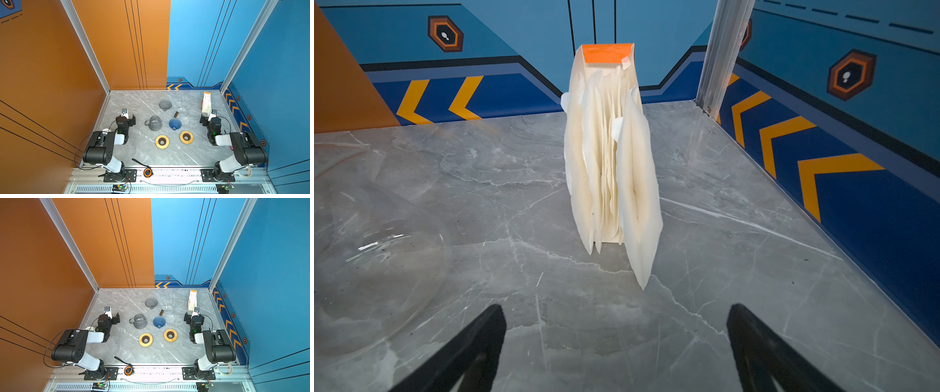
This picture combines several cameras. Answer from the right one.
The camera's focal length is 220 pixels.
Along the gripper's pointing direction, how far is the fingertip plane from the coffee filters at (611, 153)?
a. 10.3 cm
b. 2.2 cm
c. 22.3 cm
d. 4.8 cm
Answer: a
